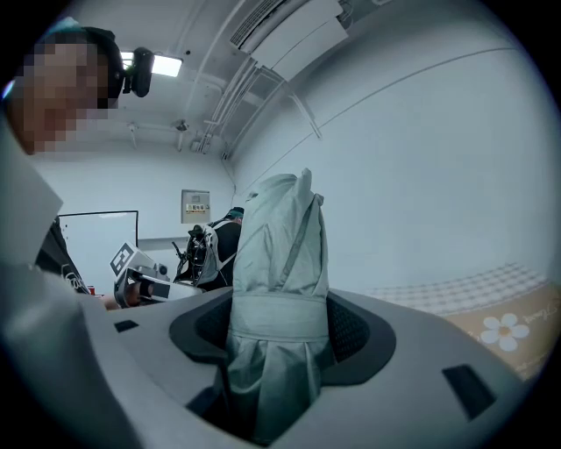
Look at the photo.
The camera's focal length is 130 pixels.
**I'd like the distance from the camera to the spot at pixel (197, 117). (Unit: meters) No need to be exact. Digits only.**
1.5

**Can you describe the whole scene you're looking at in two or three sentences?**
A pale green fabric item stands upright in the middle of the view, between the dark pads of a light-coloured gripper. Behind it is a plain room with pale walls, pipes along the ceiling, and people with equipment on the left. A cloth with a checked edge and a white flower lies on the right.

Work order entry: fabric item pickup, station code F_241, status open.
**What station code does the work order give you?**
Station code F_241

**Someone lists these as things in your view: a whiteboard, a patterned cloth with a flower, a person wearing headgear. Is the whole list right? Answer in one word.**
Yes

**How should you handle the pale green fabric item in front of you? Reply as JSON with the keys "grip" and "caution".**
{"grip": "close gently around the gathered fabric", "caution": "avoid snagging or tearing the folds"}

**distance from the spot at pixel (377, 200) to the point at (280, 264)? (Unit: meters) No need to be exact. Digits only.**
1.0

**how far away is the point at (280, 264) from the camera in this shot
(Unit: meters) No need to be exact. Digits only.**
0.1

